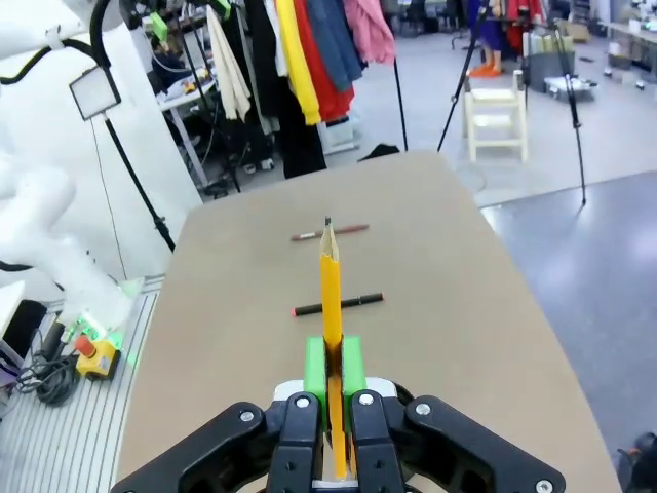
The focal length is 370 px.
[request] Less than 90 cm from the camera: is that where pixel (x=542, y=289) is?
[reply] No.
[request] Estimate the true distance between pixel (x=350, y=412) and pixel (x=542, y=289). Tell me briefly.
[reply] The actual distance between pixel (x=350, y=412) and pixel (x=542, y=289) is close to 1766 mm.
